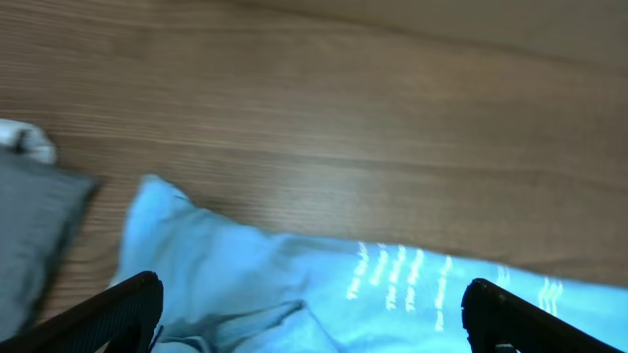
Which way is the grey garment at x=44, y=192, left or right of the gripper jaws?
left
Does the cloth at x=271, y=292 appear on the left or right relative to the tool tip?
left
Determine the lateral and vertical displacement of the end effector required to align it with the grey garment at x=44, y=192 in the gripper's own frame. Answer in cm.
left by 19.7, down by 3.9
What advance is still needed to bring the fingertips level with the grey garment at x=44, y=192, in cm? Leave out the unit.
13.1
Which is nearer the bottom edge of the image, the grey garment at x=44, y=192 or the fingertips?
the fingertips
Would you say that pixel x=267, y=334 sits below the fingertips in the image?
yes
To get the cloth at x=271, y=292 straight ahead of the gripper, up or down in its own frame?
down
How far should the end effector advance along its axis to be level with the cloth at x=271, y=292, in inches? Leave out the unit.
5.6
